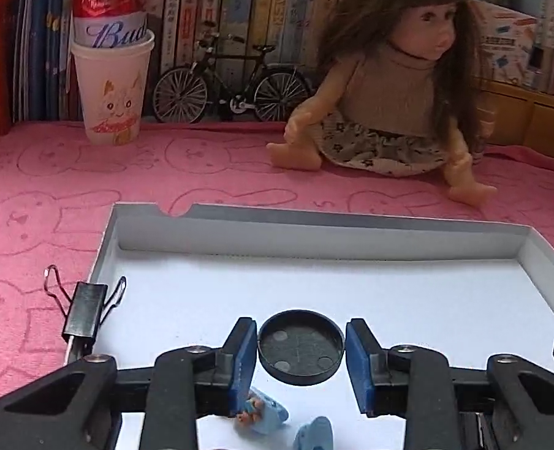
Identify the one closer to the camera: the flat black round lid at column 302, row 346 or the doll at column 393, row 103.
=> the flat black round lid
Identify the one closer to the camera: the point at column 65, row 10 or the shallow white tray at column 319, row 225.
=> the shallow white tray at column 319, row 225
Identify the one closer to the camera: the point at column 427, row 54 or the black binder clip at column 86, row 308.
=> the black binder clip at column 86, row 308
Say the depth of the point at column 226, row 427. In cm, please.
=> 18.8 cm
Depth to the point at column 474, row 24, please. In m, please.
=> 0.399 m
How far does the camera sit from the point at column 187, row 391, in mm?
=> 84 mm
